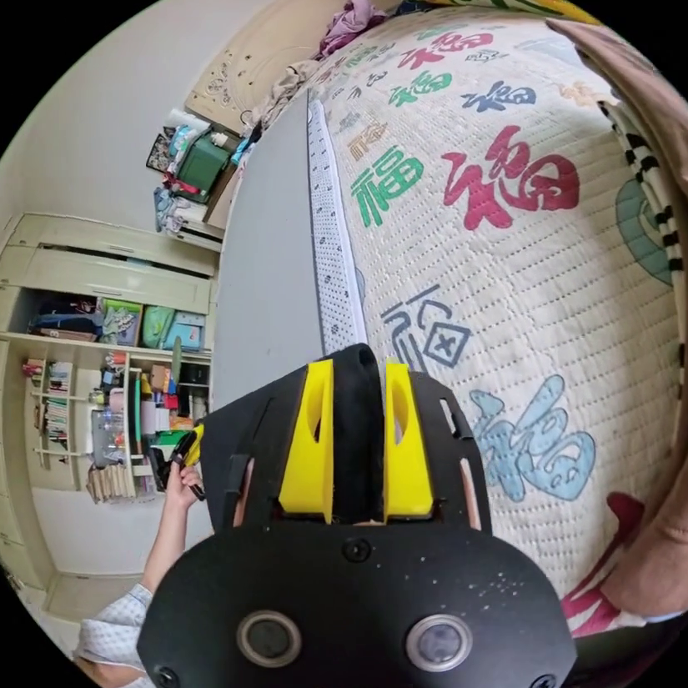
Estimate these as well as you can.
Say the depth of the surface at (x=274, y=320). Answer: 331 millimeters
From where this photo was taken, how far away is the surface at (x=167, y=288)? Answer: 1910 millimeters
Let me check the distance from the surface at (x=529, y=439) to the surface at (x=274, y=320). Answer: 321 millimeters
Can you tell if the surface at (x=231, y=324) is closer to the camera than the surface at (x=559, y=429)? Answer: no
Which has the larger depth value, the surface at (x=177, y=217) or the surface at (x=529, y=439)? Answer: the surface at (x=177, y=217)
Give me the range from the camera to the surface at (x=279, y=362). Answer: 302 millimeters
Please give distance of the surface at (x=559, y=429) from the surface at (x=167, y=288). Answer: 2651 millimeters
